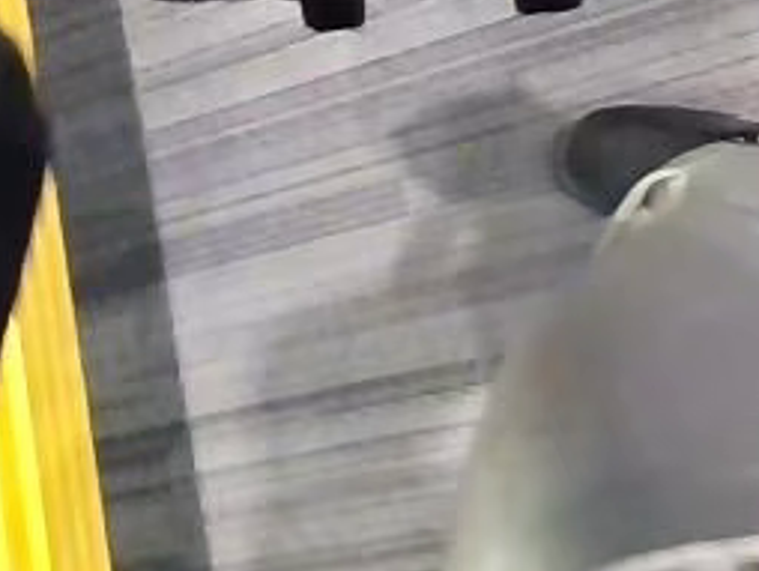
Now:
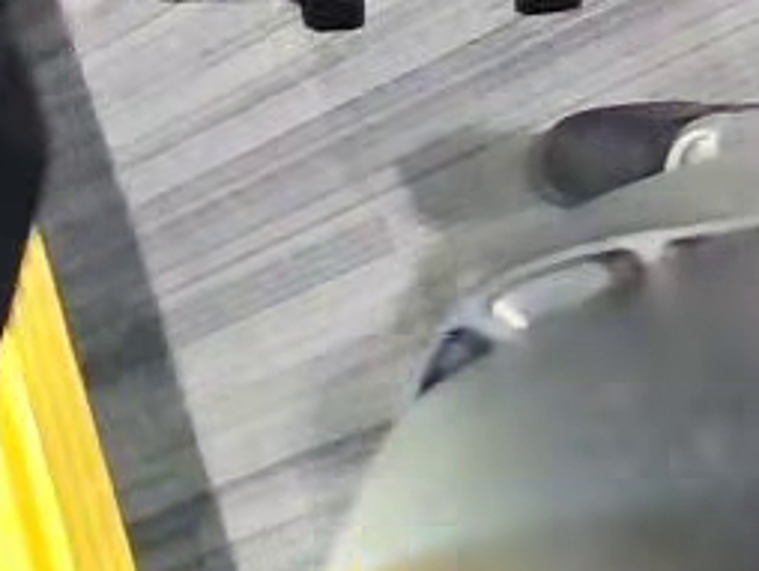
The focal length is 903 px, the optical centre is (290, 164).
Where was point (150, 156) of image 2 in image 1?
[172, 83]
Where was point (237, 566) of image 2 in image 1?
[202, 497]
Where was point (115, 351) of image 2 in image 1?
[111, 269]
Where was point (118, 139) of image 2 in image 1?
[141, 59]
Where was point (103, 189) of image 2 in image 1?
[120, 107]
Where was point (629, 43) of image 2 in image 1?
[676, 43]
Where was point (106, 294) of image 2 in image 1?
[110, 212]
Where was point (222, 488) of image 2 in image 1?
[198, 421]
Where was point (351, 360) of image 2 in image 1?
[342, 317]
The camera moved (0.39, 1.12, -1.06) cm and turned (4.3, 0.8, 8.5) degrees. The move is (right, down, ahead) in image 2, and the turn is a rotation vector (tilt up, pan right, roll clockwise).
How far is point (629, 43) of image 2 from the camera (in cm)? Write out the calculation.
Same point in image 1: (676, 43)
Lens distortion: small
With the camera's turn undone = (676, 43) rotated by (-4.3, -0.8, -8.5) degrees = (641, 58)
Parallax in y = 58 - 43 = 15 px
Pixels from centre = 58 - 164 = -106 px
Depth = (focal length × move down - pixels from centre × move ahead) / parallax = (903 × 1.12 - (-106) × (-1.06)) / 15 = (1011.36 - 112.36) / 15 = 899 / 15 = 59.9 cm
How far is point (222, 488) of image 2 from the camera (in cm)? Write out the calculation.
Same point in image 1: (198, 421)
Lens distortion: small
With the camera's turn undone = (198, 421) rotated by (-4.3, -0.8, -8.5) degrees = (228, 508)
Parallax in y = 508 - 488 = 20 px
Pixels from centre = 508 - 164 = 344 px
Depth = (focal length × move down - pixels from centre × move ahead) / parallax = (903 × 1.12 - 344 × (-1.06)) / 20 = (1011.36 - (-364.64)) / 20 = 1376 / 20 = 68.8 cm
